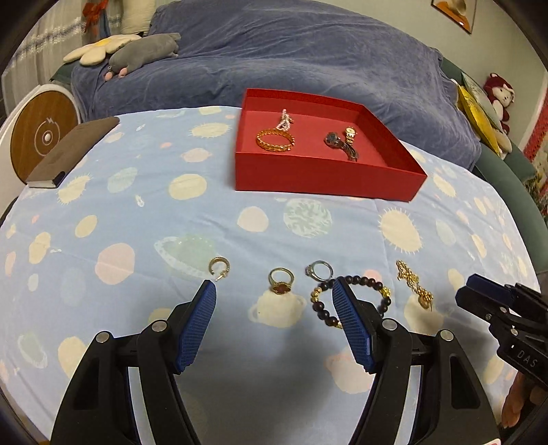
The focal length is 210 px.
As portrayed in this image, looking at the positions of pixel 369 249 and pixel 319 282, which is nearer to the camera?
pixel 319 282

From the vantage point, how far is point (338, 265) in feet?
0.607

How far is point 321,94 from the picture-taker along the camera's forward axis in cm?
67.6

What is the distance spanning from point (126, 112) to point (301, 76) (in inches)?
30.38

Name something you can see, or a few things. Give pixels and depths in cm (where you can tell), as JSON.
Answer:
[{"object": "blue-covered sofa", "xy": [291, 62], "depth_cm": 76.7}, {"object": "gold hoop earring", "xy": [219, 267]}, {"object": "red stone", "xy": [282, 286], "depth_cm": 16.1}, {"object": "dark notebook", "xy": [74, 151]}, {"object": "gold bracelet", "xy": [276, 139]}, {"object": "red box", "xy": [325, 181], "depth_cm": 22.2}]

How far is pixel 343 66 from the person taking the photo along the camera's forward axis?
822mm

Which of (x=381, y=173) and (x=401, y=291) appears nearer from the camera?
(x=401, y=291)

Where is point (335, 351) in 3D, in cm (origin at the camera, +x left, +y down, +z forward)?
(-4.5, 9.2, 13.7)

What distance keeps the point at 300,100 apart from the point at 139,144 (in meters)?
0.300

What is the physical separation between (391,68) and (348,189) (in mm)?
1238

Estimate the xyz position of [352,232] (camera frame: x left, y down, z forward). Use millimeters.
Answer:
(-80, 3, 210)

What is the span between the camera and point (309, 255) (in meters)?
0.188

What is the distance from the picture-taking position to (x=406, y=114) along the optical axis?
2.262 ft

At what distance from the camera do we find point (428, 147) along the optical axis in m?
0.751

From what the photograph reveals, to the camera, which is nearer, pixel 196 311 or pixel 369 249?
pixel 196 311

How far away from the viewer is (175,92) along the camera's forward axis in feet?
2.138

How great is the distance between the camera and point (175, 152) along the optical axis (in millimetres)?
259

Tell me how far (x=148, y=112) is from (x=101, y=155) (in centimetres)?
16.8
